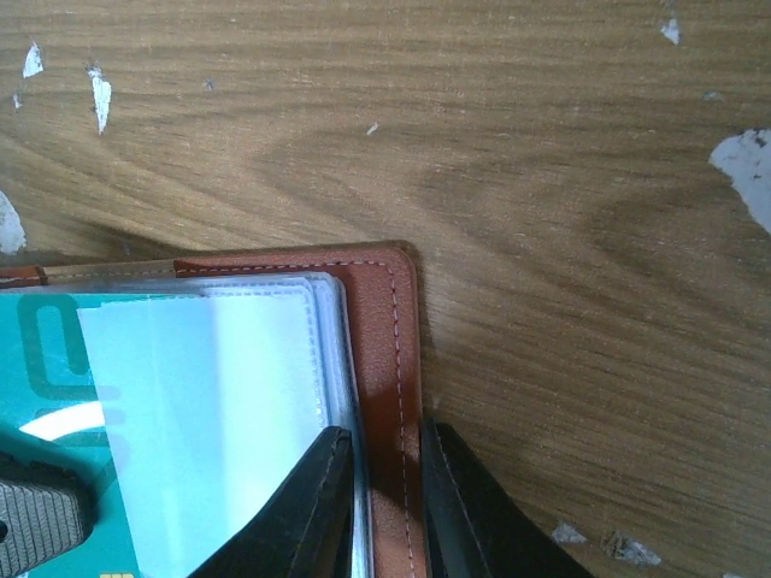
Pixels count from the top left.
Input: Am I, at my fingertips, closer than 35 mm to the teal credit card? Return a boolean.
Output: false
